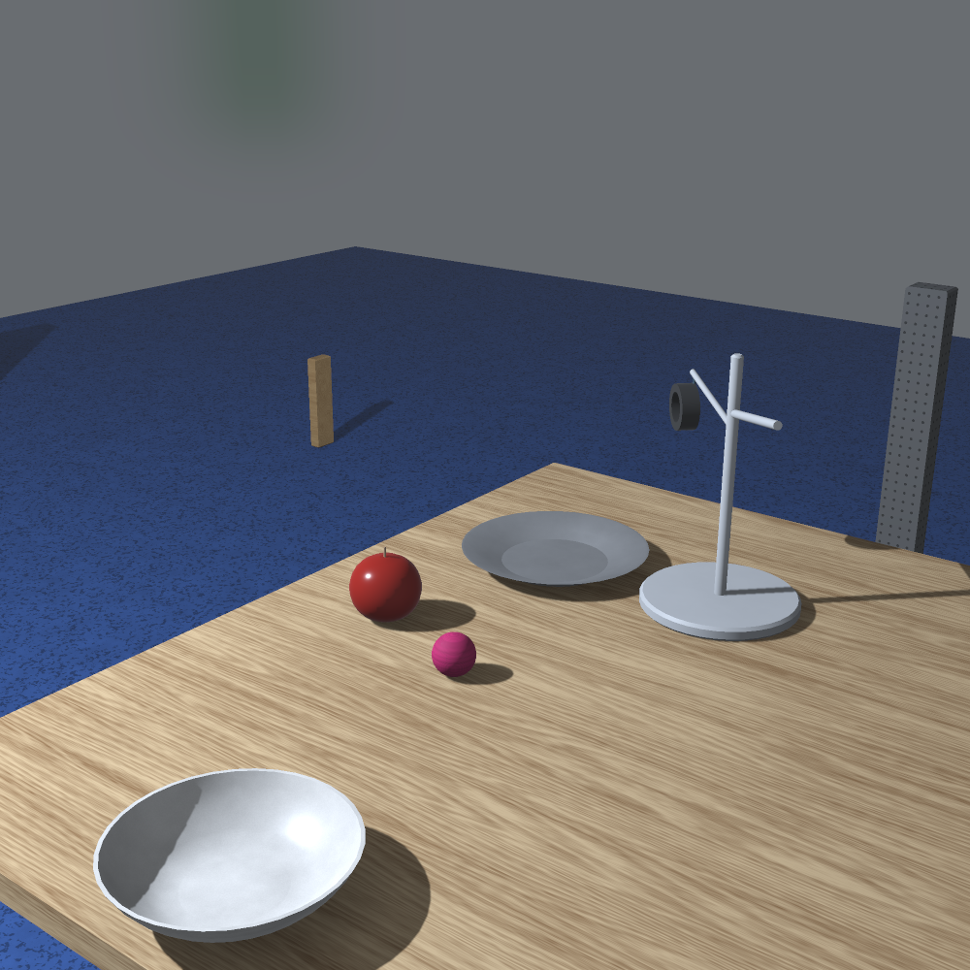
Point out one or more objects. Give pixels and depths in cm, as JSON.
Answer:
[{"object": "plate", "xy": [555, 548], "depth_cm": 141.9}]

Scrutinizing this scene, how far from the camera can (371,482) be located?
3772 millimetres

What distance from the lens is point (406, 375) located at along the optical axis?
190.85 inches

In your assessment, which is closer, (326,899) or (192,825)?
(326,899)

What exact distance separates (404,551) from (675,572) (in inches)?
11.68

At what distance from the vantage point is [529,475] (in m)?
1.648

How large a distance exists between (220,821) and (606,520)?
2.129 feet

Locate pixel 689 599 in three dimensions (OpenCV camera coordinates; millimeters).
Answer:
(200, 113, 1275)

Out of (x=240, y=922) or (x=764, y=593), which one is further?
(x=764, y=593)

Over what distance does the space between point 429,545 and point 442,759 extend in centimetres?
43.4

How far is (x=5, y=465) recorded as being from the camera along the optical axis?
389.8 centimetres

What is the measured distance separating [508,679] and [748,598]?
27.5cm

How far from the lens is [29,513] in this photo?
3532mm

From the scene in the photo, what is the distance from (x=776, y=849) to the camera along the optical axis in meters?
0.923

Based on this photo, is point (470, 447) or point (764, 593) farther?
point (470, 447)

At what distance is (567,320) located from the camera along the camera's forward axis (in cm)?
570.1

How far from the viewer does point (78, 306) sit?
5927mm

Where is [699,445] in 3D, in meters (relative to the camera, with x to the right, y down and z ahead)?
(0.677, -0.124, 4.099)
